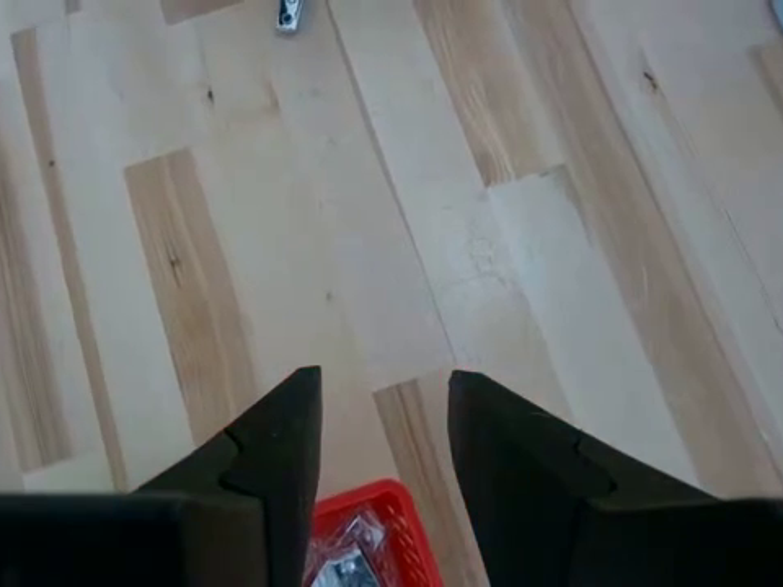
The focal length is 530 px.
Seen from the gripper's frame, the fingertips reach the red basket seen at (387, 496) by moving 0.9cm to the right, 9.0cm down and 6.9cm forward.
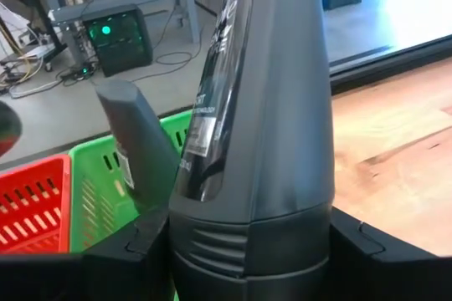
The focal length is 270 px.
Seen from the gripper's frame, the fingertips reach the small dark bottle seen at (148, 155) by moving 4.3cm to the left, 0.9cm up and 2.8cm forward.
